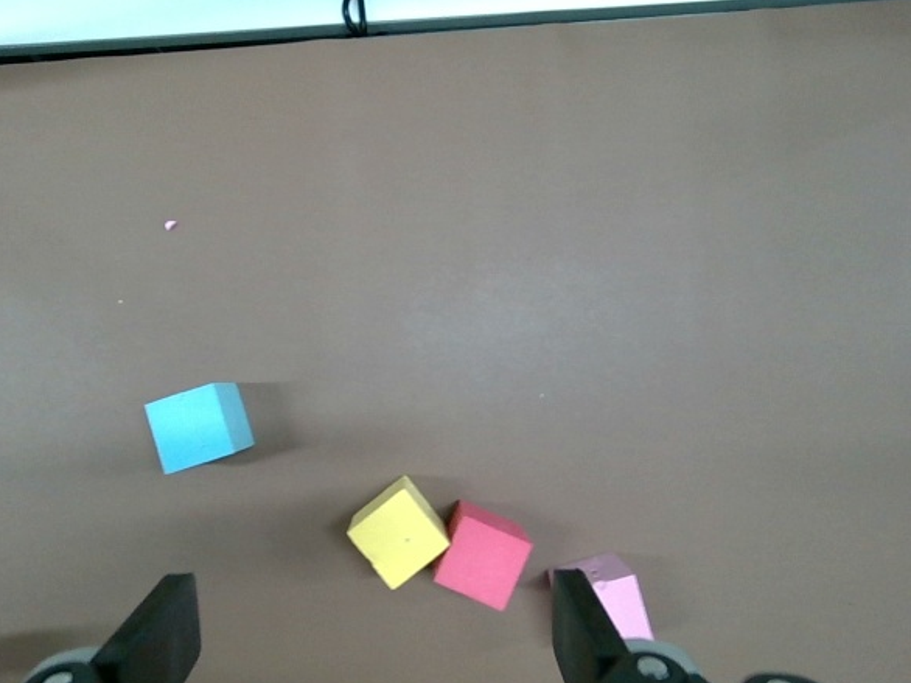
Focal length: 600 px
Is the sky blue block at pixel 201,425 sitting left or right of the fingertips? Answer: left
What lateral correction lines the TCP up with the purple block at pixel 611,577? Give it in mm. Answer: 169 millimeters right
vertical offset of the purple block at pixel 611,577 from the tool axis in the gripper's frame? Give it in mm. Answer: 151 millimeters down
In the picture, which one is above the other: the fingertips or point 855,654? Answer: the fingertips
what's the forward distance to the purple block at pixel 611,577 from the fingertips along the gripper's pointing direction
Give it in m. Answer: 0.298 meters
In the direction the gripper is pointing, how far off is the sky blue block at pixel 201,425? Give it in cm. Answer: 31.6 centimeters
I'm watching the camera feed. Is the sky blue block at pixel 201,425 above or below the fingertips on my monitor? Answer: above
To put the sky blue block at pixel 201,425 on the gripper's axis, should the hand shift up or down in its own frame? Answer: down
